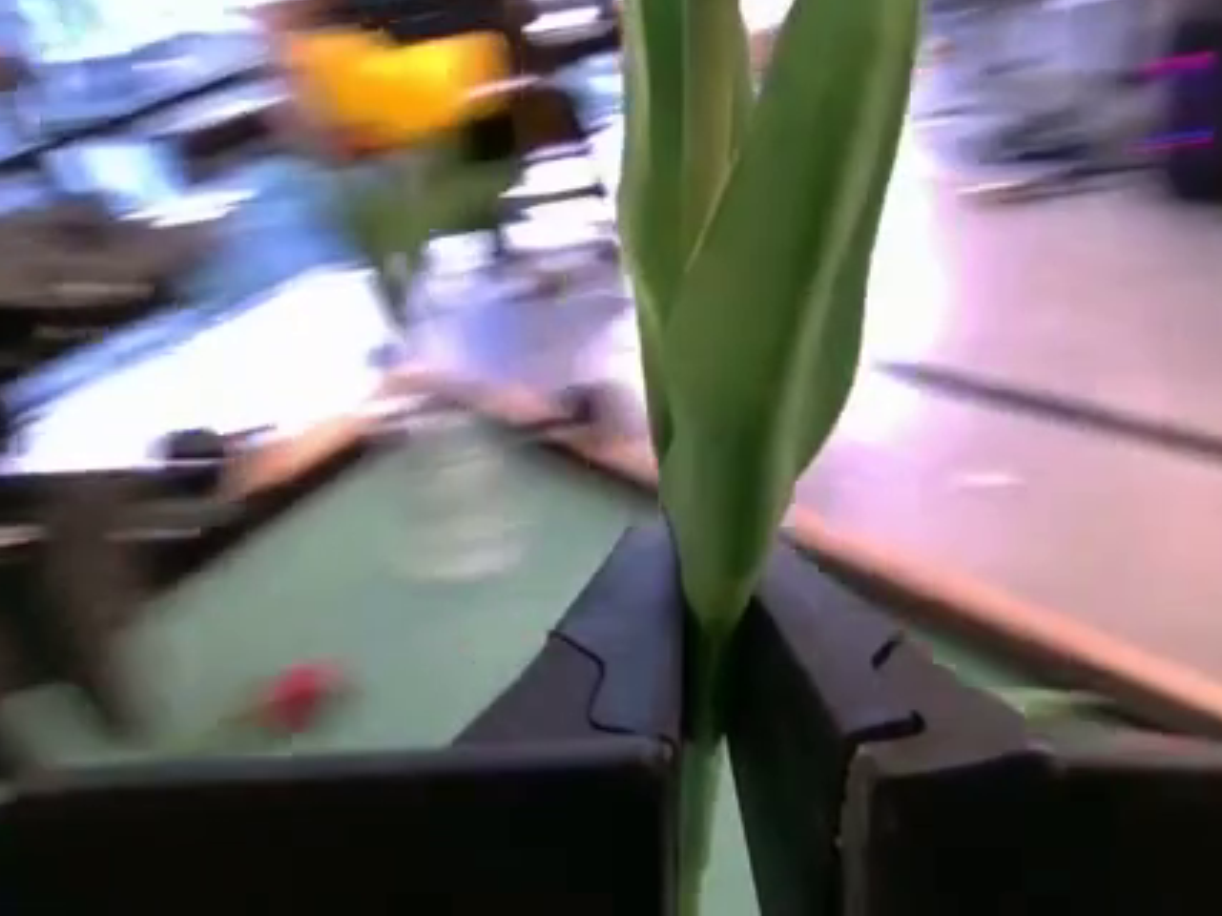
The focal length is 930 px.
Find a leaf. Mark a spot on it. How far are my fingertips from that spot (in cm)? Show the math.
Where the fingertips would meet: pixel (720, 558), depth ≈ 10.9 cm
Leaf: pixel (762, 327), depth ≈ 7.9 cm
Ahead = object depth − fingertip depth = 7.9 − 10.9 = -3.0 cm
Right of the fingertips ≈ 0.1 cm
Down from the fingertips ≈ -2.5 cm
Total distance = √(ahead² + right² + down²) = √((-3.0)² + 0.1² + (-2.5)²) = 3.9 cm
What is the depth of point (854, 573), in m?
0.51
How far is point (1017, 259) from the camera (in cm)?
259.2
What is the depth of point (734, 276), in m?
0.08
